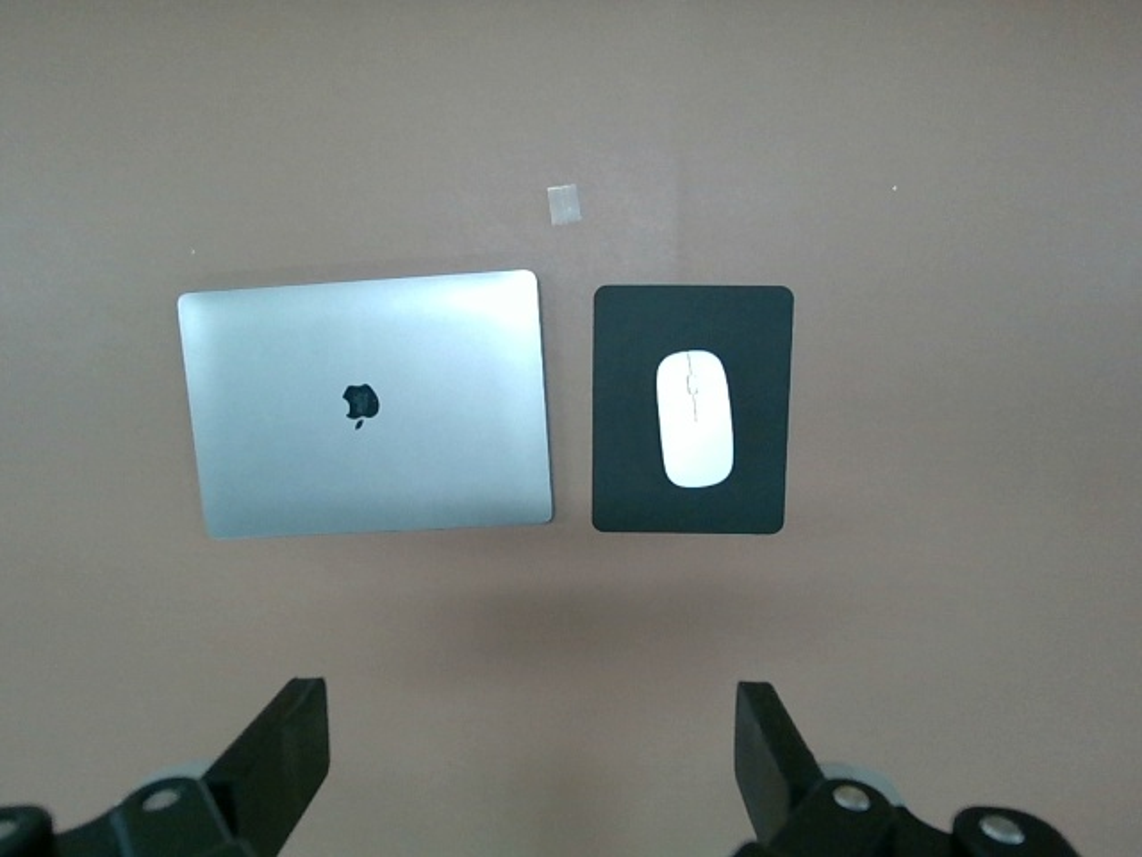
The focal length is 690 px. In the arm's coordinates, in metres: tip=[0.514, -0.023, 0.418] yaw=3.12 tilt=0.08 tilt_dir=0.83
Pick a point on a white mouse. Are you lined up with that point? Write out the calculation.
White mouse: pixel (696, 420)
Going straight down, the gripper lands at: (591, 434)
Offset right in the image ≈ 0.088 m
Offset up in the image ≈ 0.011 m
Image right, in the arm's axes = (cos(yaw), sin(yaw)) = (cos(3.12), sin(3.12)) = (-1.000, 0.022)
Image up, in the arm's axes = (-sin(yaw), cos(yaw)) = (-0.022, -1.000)
Move = offset right · image right + offset up · image up = 0.088 · (-1.000, 0.022) + 0.011 · (-0.022, -1.000) = (-0.088, -0.009) m
New position = tip + move = (0.514, -0.023) + (-0.088, -0.009) = (0.426, -0.032) m
Length of the move = √((-0.088)² + (-0.009)²) = 0.088 m
Lined up (within 0.02 m)? 0.088 ≥ 0.02, so no
